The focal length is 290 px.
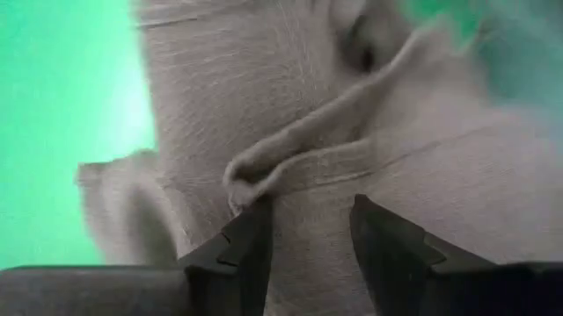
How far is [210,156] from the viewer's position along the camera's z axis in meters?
0.111

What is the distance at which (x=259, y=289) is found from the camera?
77 mm

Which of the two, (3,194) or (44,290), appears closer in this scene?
(44,290)

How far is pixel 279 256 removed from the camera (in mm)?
106

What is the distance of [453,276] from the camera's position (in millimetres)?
49

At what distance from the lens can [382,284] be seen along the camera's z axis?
77 mm

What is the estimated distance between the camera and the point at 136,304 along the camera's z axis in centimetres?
3.7

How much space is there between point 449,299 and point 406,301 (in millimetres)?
16

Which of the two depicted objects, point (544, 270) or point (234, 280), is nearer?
point (544, 270)

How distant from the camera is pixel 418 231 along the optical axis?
74 millimetres

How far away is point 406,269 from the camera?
0.065m

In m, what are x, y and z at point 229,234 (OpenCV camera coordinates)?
(-0.014, 0.019, 0.072)

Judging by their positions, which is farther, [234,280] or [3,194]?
[3,194]

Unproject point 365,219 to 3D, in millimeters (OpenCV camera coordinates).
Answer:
(25, 18, 86)

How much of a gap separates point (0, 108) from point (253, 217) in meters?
0.189

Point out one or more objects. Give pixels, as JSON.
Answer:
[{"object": "dark grey towels", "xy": [422, 175]}]

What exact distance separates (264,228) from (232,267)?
0.95 inches

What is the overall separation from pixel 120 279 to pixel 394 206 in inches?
3.91
